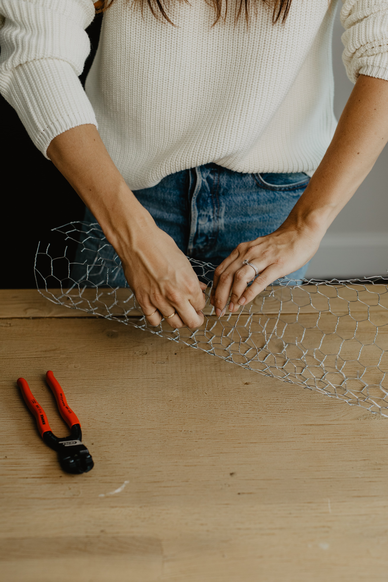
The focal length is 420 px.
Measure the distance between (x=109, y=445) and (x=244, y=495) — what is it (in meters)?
0.15

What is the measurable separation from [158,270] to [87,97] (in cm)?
35

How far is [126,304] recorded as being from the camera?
26.6 inches

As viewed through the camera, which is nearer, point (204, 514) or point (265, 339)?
point (204, 514)

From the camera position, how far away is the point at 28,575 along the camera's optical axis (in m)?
0.35

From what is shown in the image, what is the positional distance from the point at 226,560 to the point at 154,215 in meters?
0.52

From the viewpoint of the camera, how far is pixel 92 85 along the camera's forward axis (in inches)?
28.4

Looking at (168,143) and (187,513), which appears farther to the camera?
(168,143)

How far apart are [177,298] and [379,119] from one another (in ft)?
1.17

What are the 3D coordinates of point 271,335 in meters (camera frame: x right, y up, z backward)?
(0.11, -0.07, -0.62)

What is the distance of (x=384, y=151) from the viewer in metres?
1.37

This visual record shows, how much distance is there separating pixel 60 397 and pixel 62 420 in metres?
0.03

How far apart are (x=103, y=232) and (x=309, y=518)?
400 mm

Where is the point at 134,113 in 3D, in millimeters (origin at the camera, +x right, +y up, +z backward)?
(-93, 275, -654)

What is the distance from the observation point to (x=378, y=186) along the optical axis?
4.76ft

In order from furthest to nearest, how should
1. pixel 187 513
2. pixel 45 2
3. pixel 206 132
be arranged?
pixel 206 132 → pixel 45 2 → pixel 187 513

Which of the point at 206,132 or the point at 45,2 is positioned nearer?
the point at 45,2

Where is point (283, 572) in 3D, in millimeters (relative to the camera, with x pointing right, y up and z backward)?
(76, -238, -358)

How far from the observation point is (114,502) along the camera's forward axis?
403 millimetres

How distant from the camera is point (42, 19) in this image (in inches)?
20.3

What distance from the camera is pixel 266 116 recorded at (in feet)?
2.05

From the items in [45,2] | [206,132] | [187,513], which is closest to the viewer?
[187,513]

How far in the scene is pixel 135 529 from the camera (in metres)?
0.38
